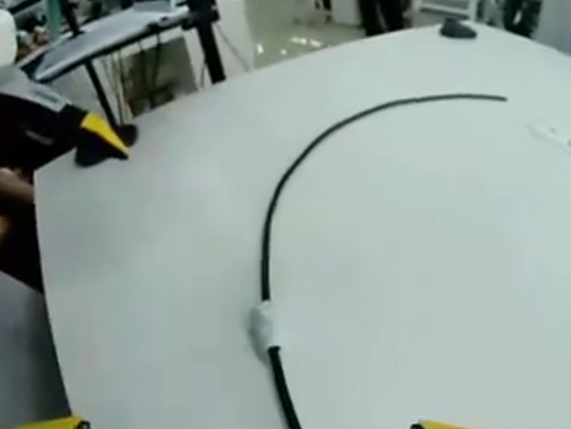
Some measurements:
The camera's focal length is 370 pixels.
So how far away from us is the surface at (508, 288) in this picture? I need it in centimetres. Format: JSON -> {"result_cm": 23.6}
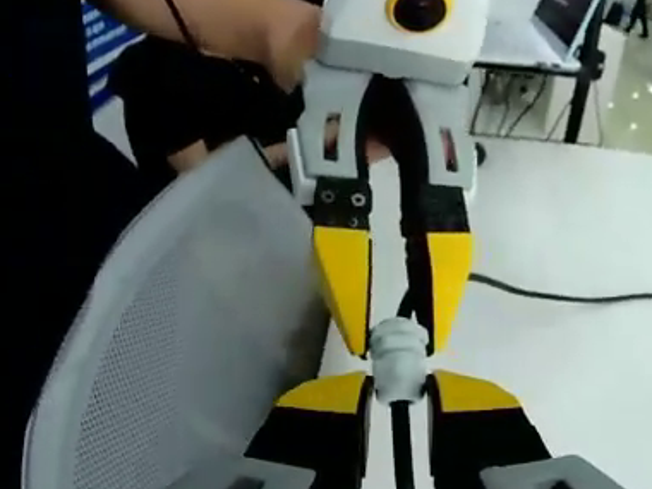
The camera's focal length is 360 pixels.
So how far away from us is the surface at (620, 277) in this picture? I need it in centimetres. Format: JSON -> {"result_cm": 31.7}
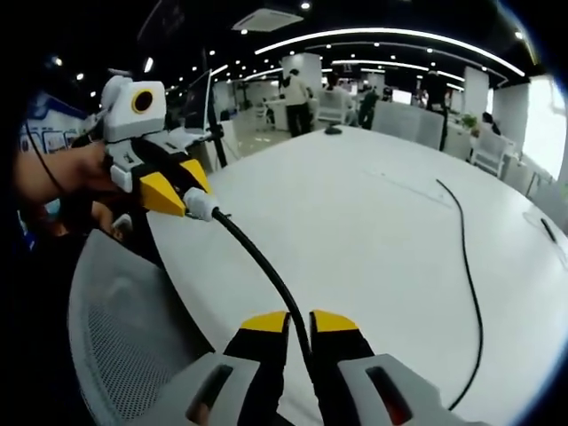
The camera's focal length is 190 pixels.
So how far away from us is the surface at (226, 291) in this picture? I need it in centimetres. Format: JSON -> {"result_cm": 26.6}
